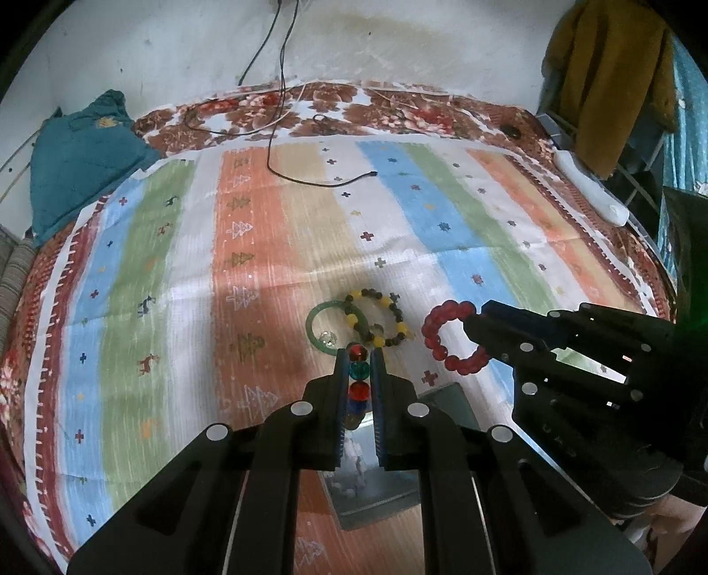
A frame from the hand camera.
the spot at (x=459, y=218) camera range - 19 in
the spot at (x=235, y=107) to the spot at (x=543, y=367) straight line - 36 in
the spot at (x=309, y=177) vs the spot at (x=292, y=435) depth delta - 16 in
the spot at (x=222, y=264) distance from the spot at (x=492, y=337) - 13 in
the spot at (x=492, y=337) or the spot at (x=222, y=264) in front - the spot at (x=492, y=337)
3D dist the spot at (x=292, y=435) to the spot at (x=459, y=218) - 19 in
